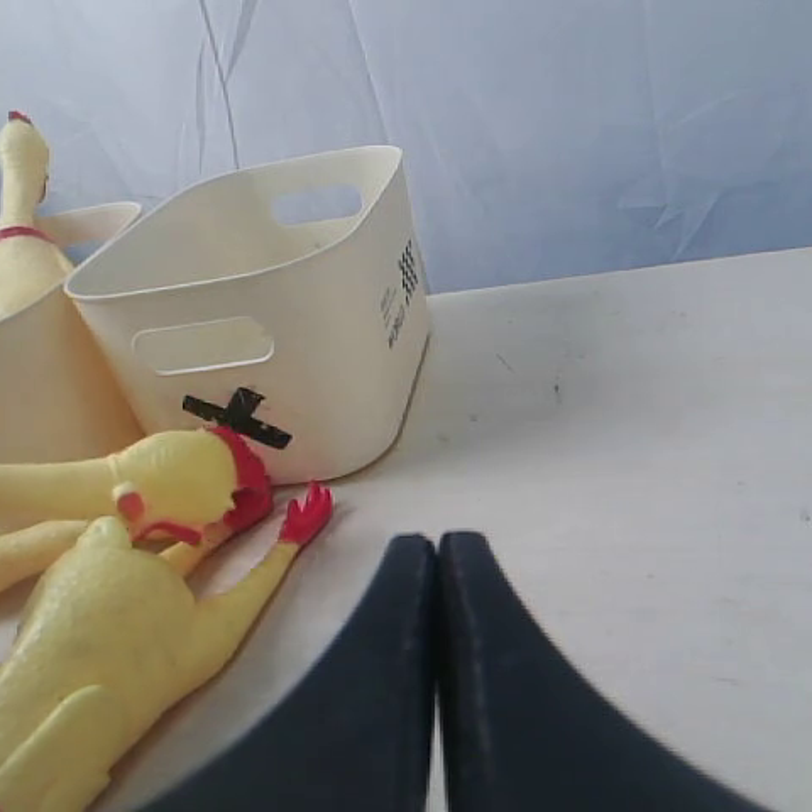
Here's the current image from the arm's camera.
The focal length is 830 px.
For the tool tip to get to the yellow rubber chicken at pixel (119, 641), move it 13 cm to the left, 15 cm down and 18 cm forward.
